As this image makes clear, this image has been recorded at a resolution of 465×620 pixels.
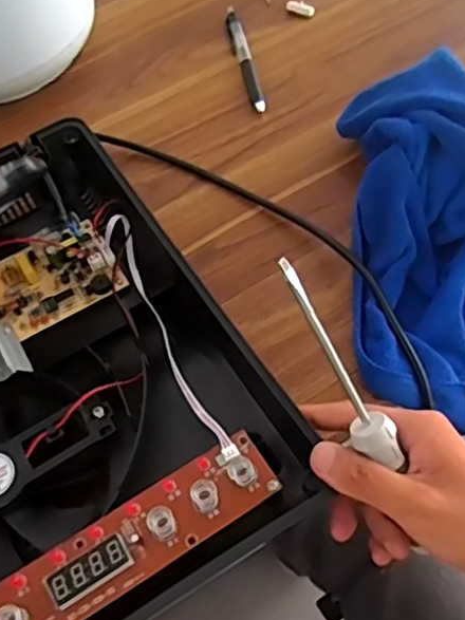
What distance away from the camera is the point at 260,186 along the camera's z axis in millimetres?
524

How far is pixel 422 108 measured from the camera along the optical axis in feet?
1.48

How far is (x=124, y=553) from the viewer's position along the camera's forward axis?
13.09 inches

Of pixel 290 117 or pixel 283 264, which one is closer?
pixel 283 264

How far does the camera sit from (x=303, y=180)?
0.53 meters

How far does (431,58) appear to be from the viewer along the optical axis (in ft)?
1.60

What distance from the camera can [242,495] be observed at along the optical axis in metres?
0.35

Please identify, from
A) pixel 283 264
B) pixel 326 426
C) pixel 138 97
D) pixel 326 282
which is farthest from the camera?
pixel 138 97

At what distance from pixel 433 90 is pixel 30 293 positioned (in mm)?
317

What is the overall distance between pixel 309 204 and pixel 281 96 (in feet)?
0.41

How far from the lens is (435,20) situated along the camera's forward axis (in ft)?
2.08

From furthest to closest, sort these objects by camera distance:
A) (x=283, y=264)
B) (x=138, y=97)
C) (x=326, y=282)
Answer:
(x=138, y=97) → (x=326, y=282) → (x=283, y=264)

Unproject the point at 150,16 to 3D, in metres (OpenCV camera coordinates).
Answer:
(-0.082, -0.294, 0.645)

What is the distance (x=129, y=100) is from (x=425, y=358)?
0.35 m

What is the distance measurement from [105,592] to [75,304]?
19.6 cm

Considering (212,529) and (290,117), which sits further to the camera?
(290,117)

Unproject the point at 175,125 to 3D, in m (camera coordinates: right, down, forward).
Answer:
(-0.049, -0.161, 0.562)

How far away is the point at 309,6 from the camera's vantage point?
2.052 feet

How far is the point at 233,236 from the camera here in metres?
0.49

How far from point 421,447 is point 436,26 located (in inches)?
18.29

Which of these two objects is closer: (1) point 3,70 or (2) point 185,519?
(2) point 185,519

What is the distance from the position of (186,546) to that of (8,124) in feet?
1.36

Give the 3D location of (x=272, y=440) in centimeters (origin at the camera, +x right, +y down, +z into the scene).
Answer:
(2.3, 7.7, 38.3)
